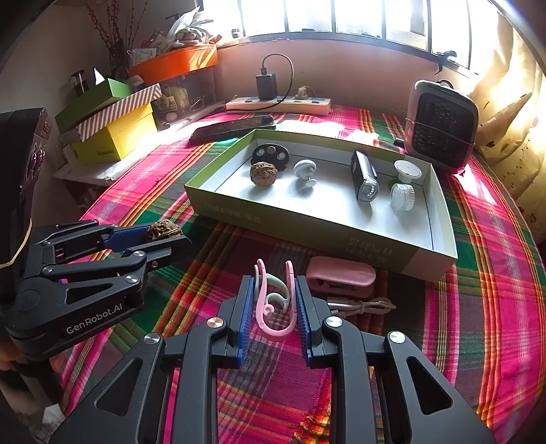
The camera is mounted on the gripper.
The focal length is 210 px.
distance from camera to the point at (199, 91):
51.8 cm
measured depth of the point at (233, 88):
57.7 cm
front-most of the point at (225, 178), the point at (331, 335):
The point at (331, 335)
camera depth of the point at (297, 371):
10.9 cm
the point at (106, 262) z-depth:
9.0 cm
